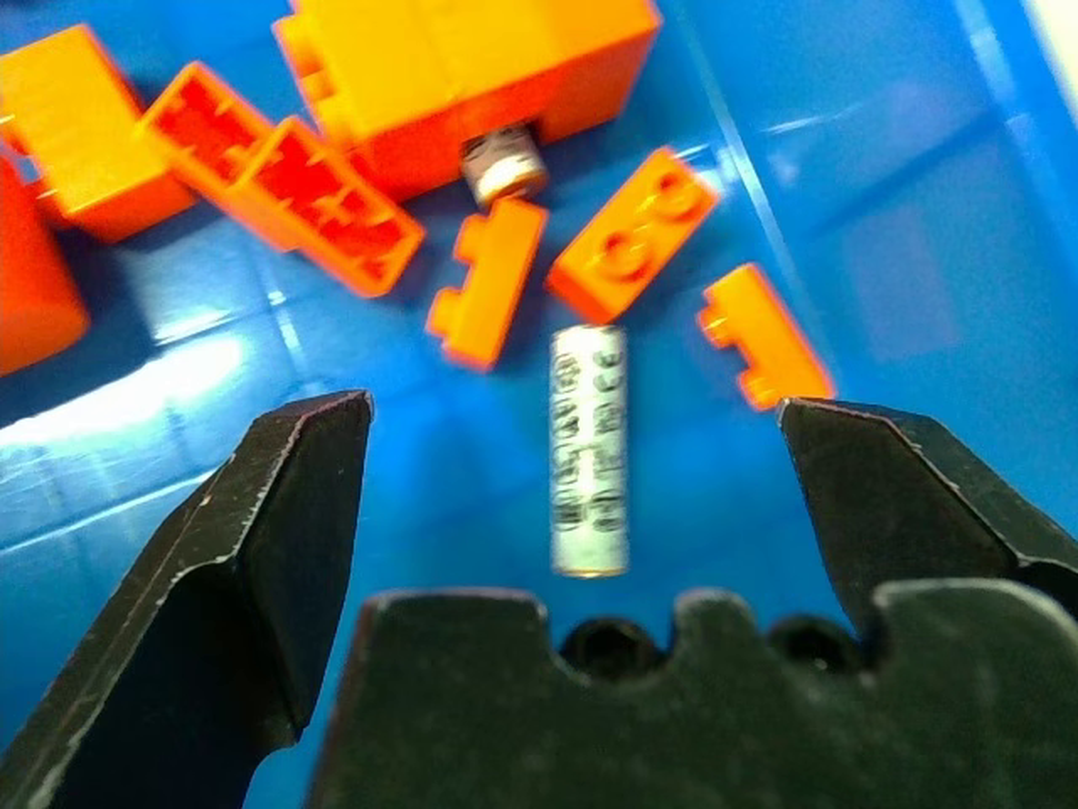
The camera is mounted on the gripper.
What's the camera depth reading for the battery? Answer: 5.0 inches
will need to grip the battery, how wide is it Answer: 0.6 inches
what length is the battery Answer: 1.9 inches
